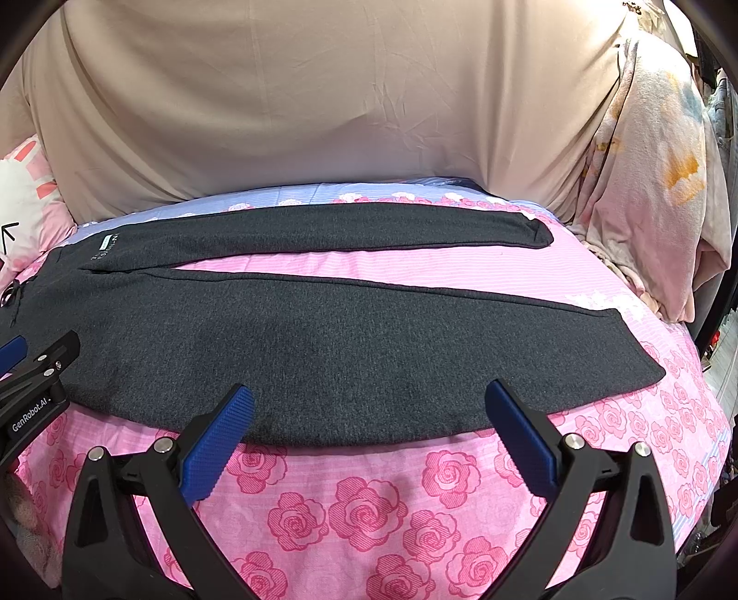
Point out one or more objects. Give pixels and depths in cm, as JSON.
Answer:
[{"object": "pants", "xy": [322, 341], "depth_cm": 20.5}]

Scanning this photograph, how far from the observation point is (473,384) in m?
0.18

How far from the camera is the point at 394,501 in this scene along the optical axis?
11.9 centimetres

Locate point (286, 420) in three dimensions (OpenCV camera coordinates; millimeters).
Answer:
(-46, 70, 151)

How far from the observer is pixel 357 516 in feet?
0.37

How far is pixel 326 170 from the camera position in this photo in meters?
0.48

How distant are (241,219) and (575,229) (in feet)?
2.22

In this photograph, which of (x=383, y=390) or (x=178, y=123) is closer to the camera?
(x=383, y=390)

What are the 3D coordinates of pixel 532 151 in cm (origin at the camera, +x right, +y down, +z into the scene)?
(33.2, -29.9, 43.7)

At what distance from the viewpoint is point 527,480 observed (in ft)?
0.22

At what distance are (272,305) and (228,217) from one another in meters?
0.19

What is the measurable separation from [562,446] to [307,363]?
0.16m

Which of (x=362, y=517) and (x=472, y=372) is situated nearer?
(x=362, y=517)

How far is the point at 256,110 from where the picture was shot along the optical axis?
350 millimetres

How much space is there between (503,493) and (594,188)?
643mm

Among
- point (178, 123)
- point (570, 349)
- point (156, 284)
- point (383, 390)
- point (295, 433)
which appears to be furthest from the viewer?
point (178, 123)

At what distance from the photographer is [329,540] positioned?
0.10 m

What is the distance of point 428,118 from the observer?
0.42 m
